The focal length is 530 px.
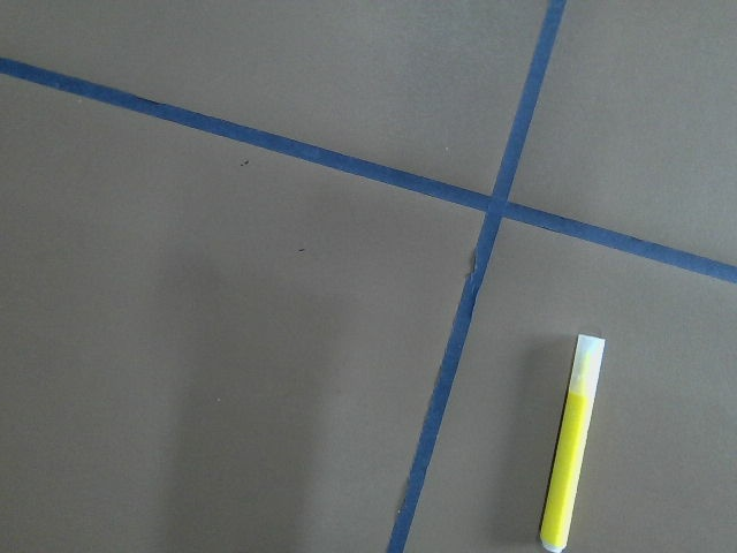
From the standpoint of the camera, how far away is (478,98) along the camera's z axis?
335mm

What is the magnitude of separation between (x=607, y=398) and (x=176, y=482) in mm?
276

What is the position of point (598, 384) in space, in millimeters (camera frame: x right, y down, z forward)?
(143, 69, 333)

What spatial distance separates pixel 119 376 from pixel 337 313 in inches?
5.69

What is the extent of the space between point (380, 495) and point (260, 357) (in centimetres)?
11.5

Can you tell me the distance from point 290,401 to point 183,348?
2.98 inches

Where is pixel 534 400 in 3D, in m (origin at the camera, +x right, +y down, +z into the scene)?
(0.103, 0.079, 0.334)

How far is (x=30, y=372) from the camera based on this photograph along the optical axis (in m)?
0.339

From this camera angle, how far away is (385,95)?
0.335 metres

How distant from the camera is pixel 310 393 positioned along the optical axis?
1.102ft

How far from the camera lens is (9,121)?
0.339 meters

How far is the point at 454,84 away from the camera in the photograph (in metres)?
0.335

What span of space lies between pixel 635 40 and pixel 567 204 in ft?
0.365

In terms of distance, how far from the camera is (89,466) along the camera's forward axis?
338 mm

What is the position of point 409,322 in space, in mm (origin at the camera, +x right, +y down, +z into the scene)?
(25, 30, 335)

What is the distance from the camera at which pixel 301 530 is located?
336 mm

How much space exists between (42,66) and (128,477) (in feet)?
0.880

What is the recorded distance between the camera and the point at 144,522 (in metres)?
0.338
